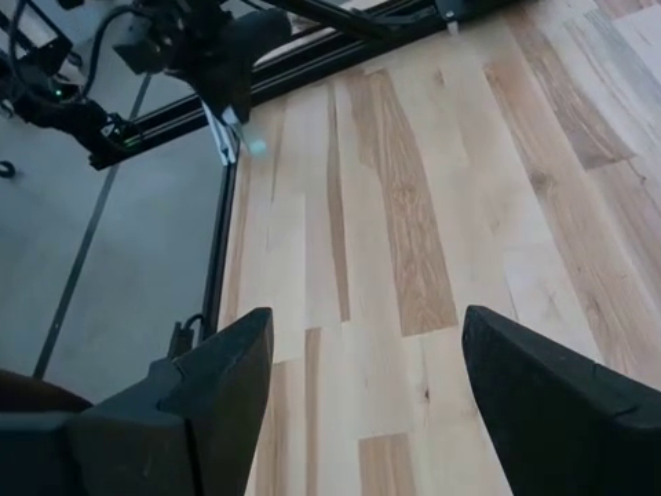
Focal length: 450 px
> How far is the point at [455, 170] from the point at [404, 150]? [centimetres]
6.7 cm.
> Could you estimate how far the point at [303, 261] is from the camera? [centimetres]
45.2 cm.
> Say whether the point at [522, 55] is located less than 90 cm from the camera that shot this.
Yes.
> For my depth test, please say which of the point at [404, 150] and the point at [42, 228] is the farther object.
The point at [42, 228].
